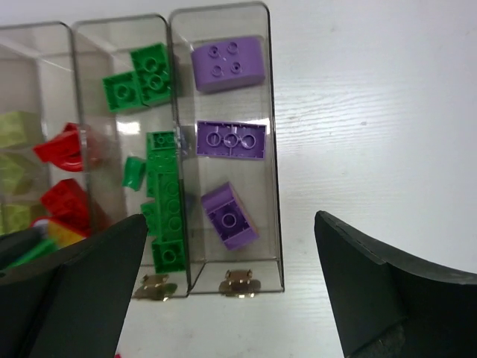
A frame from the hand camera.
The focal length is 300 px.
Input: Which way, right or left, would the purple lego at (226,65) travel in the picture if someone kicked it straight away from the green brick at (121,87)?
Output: right
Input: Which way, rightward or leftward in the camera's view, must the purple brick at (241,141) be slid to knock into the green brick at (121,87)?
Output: leftward
